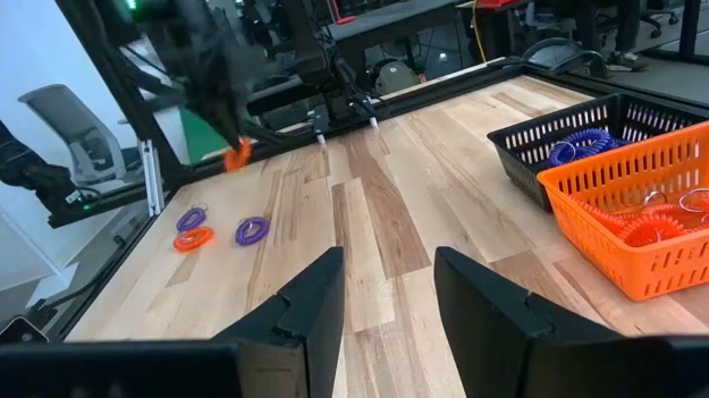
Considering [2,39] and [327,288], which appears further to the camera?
[2,39]

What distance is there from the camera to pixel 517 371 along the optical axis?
0.06 meters

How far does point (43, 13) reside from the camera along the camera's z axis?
2699 millimetres

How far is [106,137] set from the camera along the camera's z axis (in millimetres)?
2576

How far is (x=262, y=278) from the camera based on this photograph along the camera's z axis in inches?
15.52

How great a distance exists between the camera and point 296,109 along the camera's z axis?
42.01 inches

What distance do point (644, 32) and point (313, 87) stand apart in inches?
141.67

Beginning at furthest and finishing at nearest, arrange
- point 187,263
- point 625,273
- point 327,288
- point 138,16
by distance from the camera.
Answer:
point 187,263 > point 138,16 > point 625,273 > point 327,288

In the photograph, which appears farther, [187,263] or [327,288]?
[187,263]

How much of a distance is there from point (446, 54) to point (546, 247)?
119.94 inches

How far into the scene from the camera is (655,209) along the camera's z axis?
27.8 centimetres

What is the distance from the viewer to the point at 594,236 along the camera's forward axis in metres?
0.24

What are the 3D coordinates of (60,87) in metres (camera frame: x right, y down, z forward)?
(-1.871, -0.708, 2.352)

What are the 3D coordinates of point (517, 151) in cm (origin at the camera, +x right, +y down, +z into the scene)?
(18.1, -5.3, 40.4)

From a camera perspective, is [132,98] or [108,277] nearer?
[108,277]

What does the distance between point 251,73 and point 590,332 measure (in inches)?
18.57

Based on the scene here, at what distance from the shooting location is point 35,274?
2.60 meters

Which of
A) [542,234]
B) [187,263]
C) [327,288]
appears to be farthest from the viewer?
[187,263]

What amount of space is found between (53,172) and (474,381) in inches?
36.18

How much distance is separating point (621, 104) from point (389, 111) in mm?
411

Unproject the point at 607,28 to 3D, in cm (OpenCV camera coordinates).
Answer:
(198.8, -133.9, 284.1)

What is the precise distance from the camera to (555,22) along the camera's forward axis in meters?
2.88

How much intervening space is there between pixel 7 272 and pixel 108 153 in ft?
3.51
